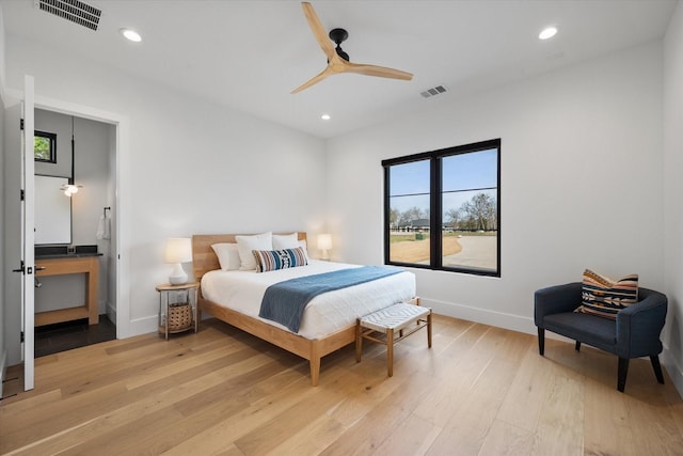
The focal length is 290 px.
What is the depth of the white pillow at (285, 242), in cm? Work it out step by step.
Edge pixels: (272, 242), (298, 240)
True size ≈ 39.1 cm
Size in pixels = √((298 − 272)² + (242 − 240)²) = 26 px
Depth = focal length × true size ÷ size in pixels = 290 × 39.1 ÷ 26 = 436.1 cm
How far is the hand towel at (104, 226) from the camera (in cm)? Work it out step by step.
Edge pixels: (102, 215), (102, 239)
True size ≈ 34.2 cm
Size in pixels = 239 − 215 = 24 px
Depth = focal length × true size ÷ size in pixels = 290 × 34.2 ÷ 24 = 413.2 cm
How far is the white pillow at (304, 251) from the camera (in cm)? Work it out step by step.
Edge pixels: (304, 239), (308, 262)
True size ≈ 35.9 cm
Size in pixels = √((308 − 304)² + (262 − 239)²) = 23 px
Depth = focal length × true size ÷ size in pixels = 290 × 35.9 ÷ 23 = 452.7 cm
